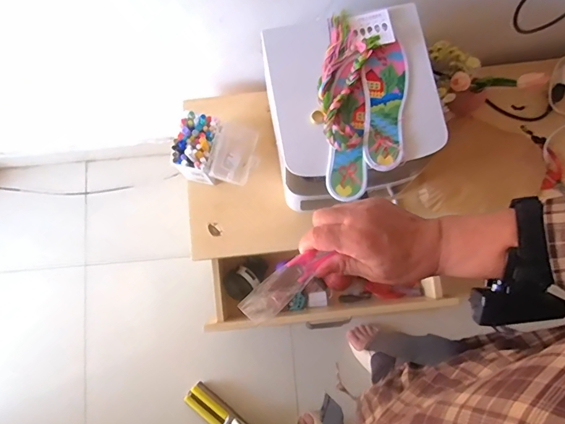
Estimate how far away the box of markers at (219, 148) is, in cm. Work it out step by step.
Edges: (174, 139), (254, 164)
Actual size ≈ 16.2 cm
Size in the image = √((254 − 174)² + (164 − 139)²) = 84 px
Focal length ≈ 430 px
Depth = focal length × actual size ÷ size in the image = 430 × 16.2 ÷ 84 = 82.9 cm
